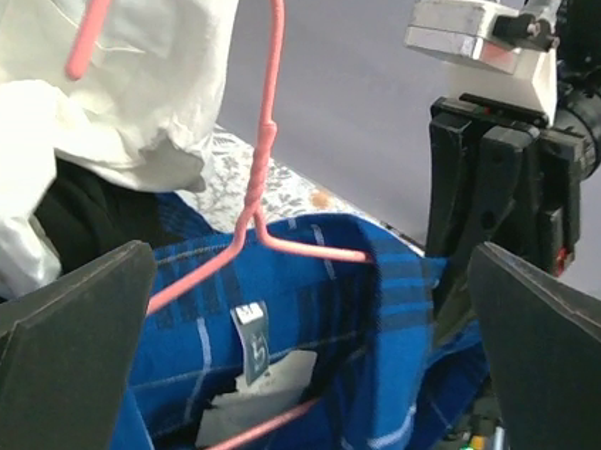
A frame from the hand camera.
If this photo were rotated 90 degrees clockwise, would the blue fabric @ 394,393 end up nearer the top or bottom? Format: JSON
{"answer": "bottom"}

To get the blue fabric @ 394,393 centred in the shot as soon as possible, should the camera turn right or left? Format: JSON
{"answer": "right"}

